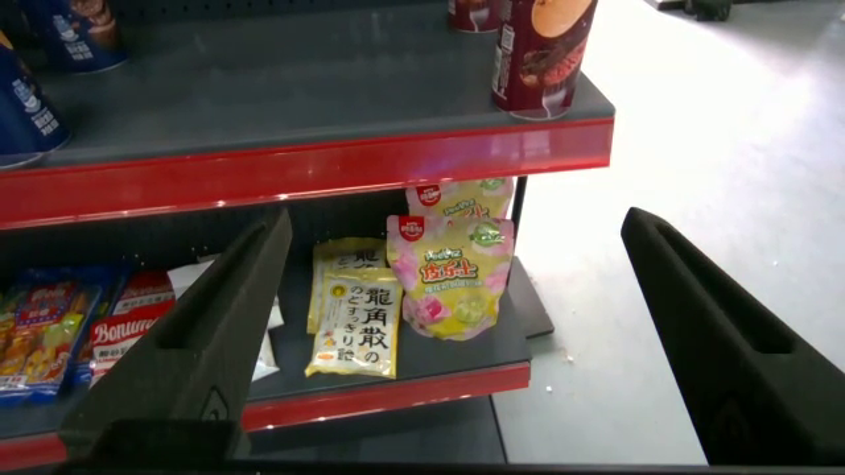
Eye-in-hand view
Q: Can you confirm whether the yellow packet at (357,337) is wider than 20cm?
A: no
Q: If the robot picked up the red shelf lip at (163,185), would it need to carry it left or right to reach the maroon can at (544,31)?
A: right
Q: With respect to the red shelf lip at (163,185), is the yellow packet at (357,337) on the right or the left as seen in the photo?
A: right
